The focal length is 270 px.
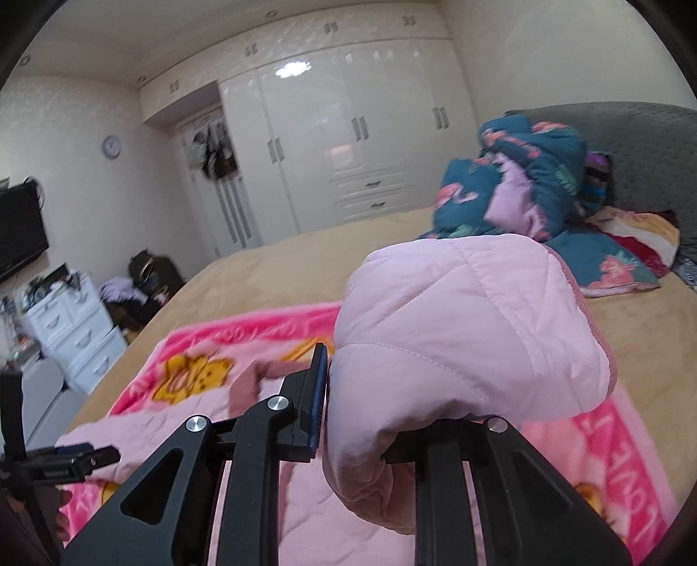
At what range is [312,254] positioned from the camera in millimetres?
1201

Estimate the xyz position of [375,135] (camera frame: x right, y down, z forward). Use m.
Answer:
(0.267, -1.390, 2.173)

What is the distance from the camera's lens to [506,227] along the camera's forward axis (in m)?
0.67

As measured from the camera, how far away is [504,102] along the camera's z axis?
1.55 metres

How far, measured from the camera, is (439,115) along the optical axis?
207.6 centimetres

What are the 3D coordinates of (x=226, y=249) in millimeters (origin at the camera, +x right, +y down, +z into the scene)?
(-1561, -482, 3218)

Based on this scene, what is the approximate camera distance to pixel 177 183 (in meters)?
2.66

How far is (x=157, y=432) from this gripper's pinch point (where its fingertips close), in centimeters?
46.5

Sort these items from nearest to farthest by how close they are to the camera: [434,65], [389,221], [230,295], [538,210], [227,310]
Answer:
[538,210]
[227,310]
[230,295]
[389,221]
[434,65]

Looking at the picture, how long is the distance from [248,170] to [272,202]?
397mm

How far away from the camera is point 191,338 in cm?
66.9

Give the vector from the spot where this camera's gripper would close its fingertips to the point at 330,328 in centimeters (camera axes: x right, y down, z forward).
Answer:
(-3.7, 6.0, 47.5)

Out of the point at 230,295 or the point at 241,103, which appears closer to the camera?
the point at 230,295

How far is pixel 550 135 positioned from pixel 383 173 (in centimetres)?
186.3

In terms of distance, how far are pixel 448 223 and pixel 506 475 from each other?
78.2 centimetres

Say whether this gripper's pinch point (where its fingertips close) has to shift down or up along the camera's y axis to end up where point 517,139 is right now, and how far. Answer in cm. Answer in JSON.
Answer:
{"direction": "up", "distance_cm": 53.6}

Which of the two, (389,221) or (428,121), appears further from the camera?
(428,121)

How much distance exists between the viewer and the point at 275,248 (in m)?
1.46

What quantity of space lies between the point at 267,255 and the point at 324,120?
5.060 ft

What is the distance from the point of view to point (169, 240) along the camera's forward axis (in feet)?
7.97

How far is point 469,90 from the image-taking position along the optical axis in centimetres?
193.7

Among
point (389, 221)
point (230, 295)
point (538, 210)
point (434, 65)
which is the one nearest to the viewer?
point (538, 210)

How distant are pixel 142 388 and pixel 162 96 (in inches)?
118.88

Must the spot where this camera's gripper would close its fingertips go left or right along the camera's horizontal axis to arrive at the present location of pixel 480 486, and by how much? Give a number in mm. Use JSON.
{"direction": "right", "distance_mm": 36}

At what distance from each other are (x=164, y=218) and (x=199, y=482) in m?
3.14

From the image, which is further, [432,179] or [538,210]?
[432,179]

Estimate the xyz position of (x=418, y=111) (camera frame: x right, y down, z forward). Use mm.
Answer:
(681, -1651, 2065)
